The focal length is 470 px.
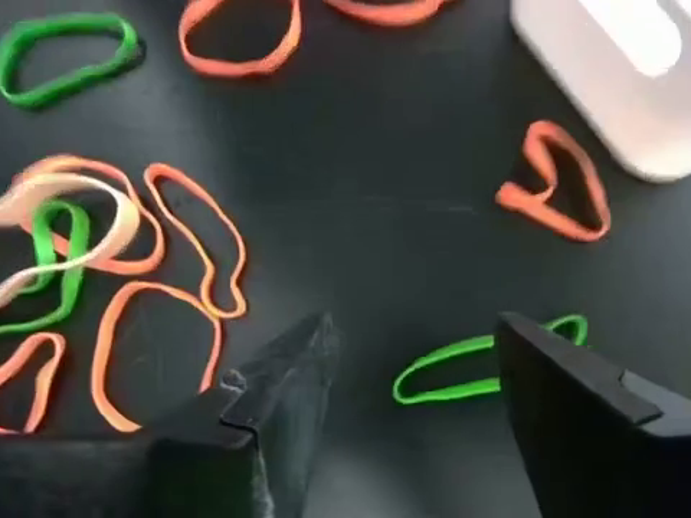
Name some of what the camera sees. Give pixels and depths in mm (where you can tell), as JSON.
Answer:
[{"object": "white basket", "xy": [681, 58], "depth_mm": 142}, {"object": "orange band", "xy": [552, 182]}, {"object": "green band", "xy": [480, 366]}]

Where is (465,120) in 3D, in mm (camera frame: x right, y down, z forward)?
(56, -65, 214)

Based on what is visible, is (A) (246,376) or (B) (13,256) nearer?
(A) (246,376)

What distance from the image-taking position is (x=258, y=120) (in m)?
0.22

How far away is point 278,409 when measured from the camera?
0.212ft

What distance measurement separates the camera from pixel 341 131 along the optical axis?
0.22 meters

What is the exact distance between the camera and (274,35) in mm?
233

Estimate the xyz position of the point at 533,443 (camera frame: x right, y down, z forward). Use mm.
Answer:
(36, 35, 86)

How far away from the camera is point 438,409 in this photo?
0.19 metres

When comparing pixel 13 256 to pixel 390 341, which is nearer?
pixel 390 341

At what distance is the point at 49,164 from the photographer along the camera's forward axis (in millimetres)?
211

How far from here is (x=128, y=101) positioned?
0.759 ft

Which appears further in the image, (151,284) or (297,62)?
(297,62)

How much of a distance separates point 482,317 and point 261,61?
159 mm

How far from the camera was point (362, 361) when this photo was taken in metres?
0.19

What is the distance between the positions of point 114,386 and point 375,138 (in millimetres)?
155

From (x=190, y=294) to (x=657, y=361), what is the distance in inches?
7.76

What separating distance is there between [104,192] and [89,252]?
0.125ft
